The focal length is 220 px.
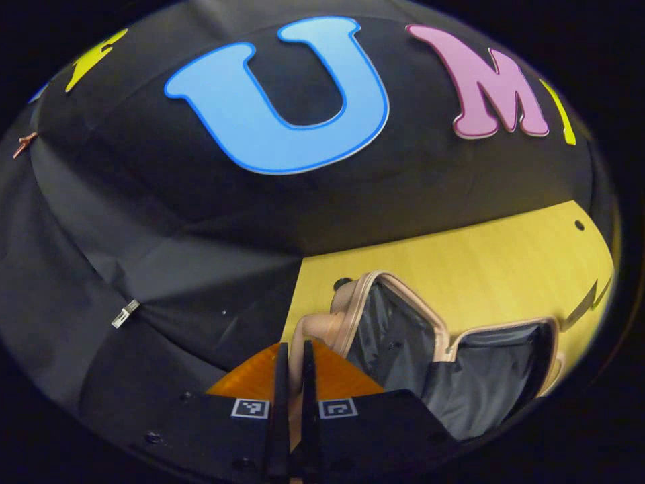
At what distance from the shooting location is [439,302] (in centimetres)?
35.1

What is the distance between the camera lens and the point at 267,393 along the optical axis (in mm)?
69

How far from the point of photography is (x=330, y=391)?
0.074 meters

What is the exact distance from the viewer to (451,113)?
251mm

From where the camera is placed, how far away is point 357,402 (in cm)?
6.2
